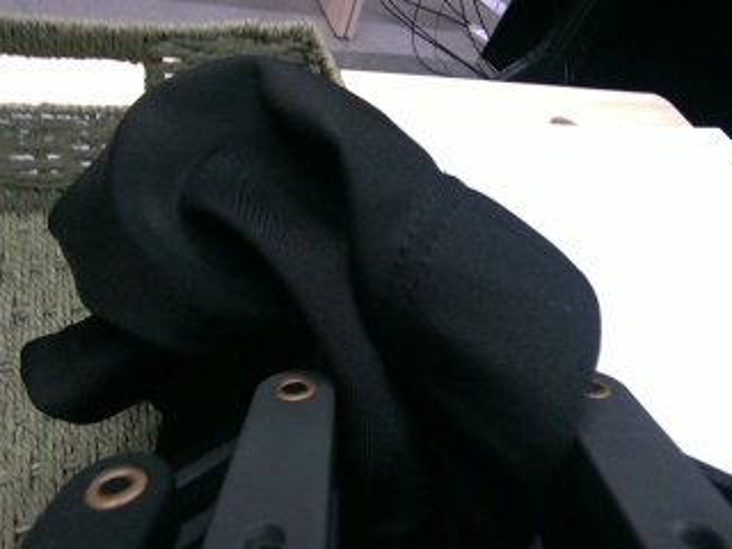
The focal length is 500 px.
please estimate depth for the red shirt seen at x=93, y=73 not found
Now find how far the point at x=110, y=101 is from the point at x=380, y=216. approximately 0.362 m
